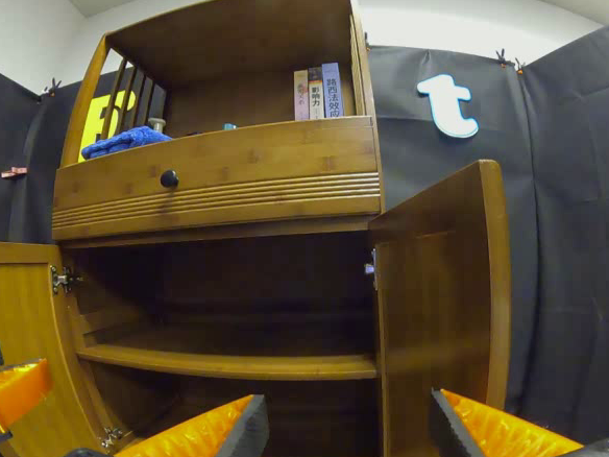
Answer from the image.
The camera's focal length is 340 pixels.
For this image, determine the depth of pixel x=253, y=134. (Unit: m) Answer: 0.448 m, roughly.
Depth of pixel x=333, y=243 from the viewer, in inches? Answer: It's 32.5 in away.
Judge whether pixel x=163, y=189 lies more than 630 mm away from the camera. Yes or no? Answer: no
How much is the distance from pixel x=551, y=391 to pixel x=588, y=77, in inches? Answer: Close to 47.6 in.
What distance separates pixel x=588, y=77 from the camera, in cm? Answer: The depth is 68.0 cm.
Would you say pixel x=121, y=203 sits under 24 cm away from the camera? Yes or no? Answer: no
